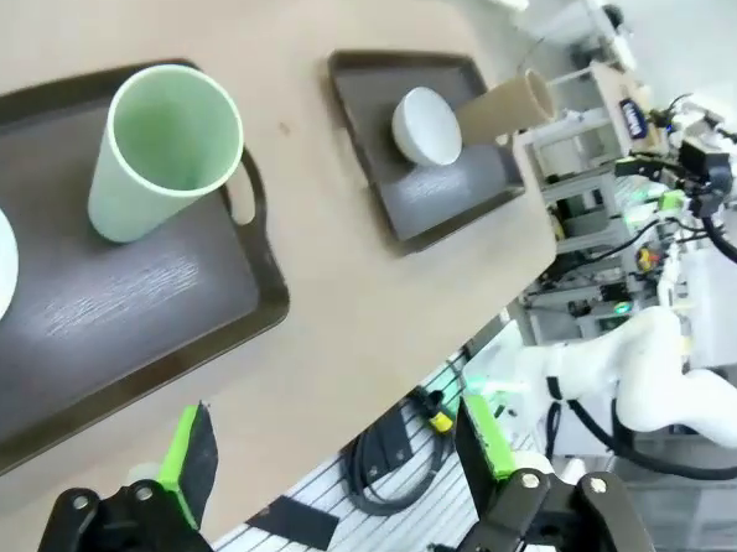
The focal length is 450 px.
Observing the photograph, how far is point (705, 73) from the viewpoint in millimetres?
3372

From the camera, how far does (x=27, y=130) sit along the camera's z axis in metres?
0.301

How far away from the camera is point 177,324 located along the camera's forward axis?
0.377 m

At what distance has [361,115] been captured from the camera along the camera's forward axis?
577mm

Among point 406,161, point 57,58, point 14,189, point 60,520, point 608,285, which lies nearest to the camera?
point 60,520

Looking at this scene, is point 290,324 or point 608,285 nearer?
point 290,324

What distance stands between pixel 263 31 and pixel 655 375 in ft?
2.543

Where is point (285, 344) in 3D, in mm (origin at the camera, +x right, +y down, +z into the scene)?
(-85, 70, 451)

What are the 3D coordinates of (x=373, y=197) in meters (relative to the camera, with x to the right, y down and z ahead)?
(0.006, -0.101, 0.572)

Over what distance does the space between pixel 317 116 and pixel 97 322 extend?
13.83 inches

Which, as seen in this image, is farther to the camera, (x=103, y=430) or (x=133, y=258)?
(x=133, y=258)

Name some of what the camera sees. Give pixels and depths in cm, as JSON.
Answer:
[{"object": "green cup", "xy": [164, 149], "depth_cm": 31.9}]

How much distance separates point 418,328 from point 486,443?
1.554 feet

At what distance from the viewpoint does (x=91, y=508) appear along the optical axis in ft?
0.267

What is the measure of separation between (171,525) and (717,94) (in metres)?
5.291

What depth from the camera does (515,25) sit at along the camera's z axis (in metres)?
3.402

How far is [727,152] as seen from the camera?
0.445m

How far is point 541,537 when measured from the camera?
0.090 m
